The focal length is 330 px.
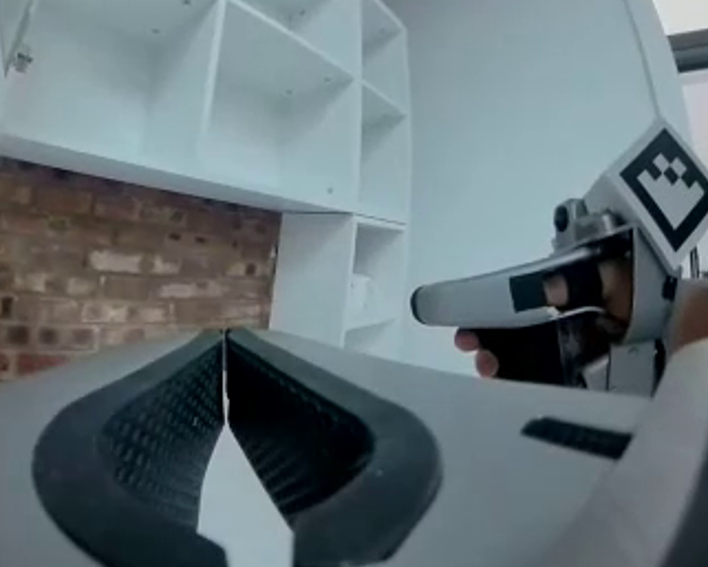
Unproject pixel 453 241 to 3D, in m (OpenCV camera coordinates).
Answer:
(0.353, -0.136, 1.249)

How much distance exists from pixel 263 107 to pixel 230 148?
0.167m

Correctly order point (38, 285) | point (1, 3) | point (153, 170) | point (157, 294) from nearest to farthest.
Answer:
point (1, 3)
point (153, 170)
point (38, 285)
point (157, 294)

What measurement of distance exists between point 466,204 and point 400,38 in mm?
607

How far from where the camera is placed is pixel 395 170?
99.0cm

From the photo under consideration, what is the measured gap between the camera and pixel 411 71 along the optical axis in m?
1.257

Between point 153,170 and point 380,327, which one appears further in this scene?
point 380,327

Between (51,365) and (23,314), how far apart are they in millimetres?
130

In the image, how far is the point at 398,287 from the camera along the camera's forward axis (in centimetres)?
102.4

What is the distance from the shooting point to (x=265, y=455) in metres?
0.105

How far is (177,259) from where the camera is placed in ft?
2.381

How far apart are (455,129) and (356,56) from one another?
1.997 ft

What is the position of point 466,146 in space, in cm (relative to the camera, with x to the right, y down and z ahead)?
(43.2, -46.3, 119.7)

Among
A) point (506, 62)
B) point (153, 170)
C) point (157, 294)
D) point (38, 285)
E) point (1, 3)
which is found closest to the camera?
point (1, 3)

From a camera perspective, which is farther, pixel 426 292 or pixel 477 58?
pixel 477 58

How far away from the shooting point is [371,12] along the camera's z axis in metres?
0.806

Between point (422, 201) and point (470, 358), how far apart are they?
1.867 ft

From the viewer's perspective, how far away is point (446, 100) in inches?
47.53

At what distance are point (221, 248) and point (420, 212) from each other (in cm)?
77.4

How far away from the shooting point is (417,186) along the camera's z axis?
1.291 meters

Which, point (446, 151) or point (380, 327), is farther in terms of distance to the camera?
point (446, 151)

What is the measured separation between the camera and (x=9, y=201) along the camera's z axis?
0.379 m

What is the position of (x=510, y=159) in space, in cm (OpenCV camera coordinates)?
(55.6, -38.0, 113.2)
